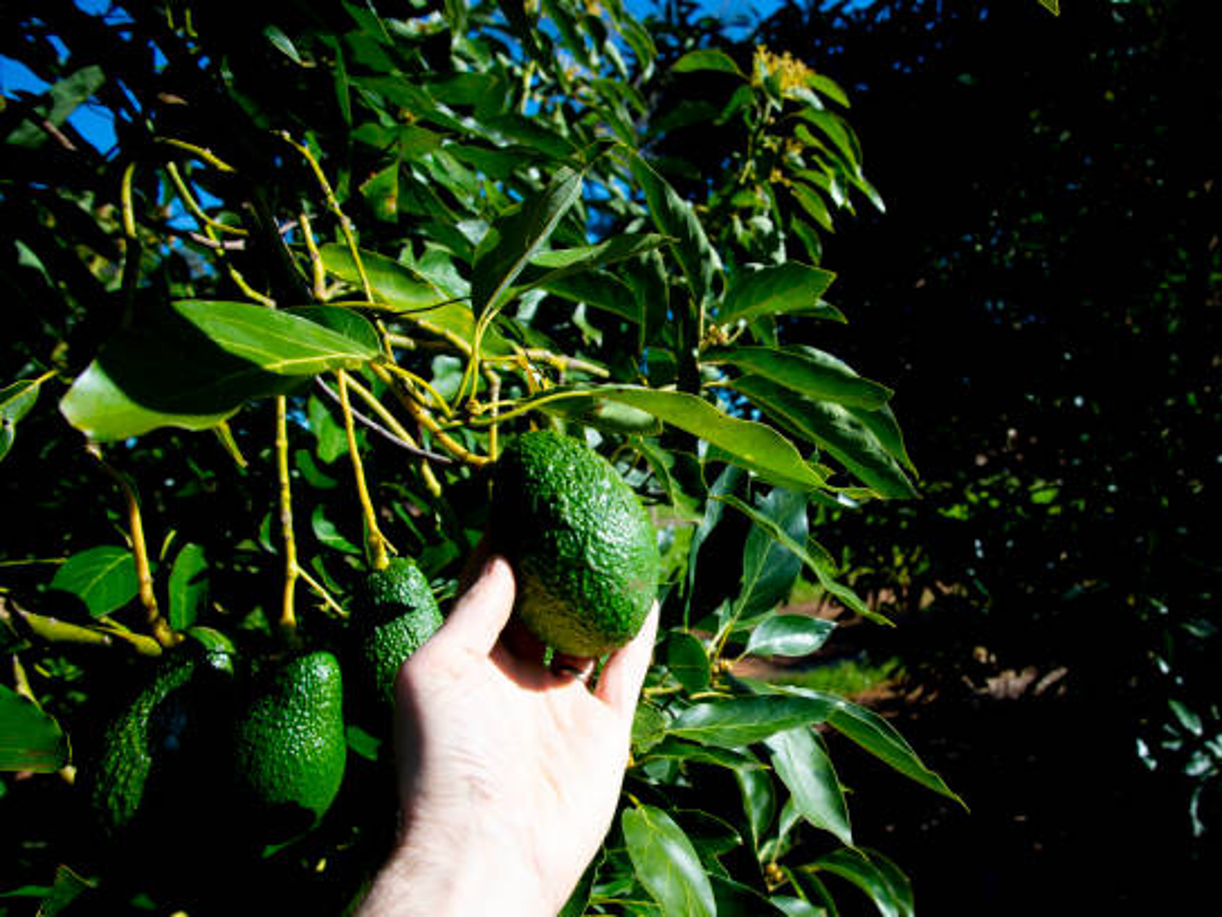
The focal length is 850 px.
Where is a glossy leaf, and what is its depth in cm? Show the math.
Location: (701, 425)
Edges: (524, 401), (823, 482)
Span in the image = √((823 − 524)² + (482 − 401)²) = 310 px
Physical span ≈ 12.6 cm
Depth = focal length × physical span / span in the image = 850 × 12.6 / 310 = 34.5 cm
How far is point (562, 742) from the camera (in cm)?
46.3
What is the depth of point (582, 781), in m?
0.452
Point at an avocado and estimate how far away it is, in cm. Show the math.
Location: (573, 545)
Edges: (531, 432), (612, 648)
Span in the image = √((612 − 531)² + (648 − 432)²) = 231 px
Physical span ≈ 10.7 cm
Depth = focal length × physical span / span in the image = 850 × 10.7 / 231 = 39.4 cm
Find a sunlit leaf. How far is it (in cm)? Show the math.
Location: (805, 374)
Edges: (710, 349), (890, 396)
Span in the image = √((890 − 710)² + (396 − 349)²) = 186 px
Physical span ≈ 9.5 cm
Depth = focal length × physical span / span in the image = 850 × 9.5 / 186 = 43.4 cm
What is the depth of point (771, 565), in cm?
54.0
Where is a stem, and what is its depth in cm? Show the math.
Location: (286, 522)
Edges: (281, 396), (293, 634)
Span in the image = √((293 − 281)² + (634 − 396)²) = 238 px
Physical span ≈ 11.8 cm
Depth = focal length × physical span / span in the image = 850 × 11.8 / 238 = 42.1 cm
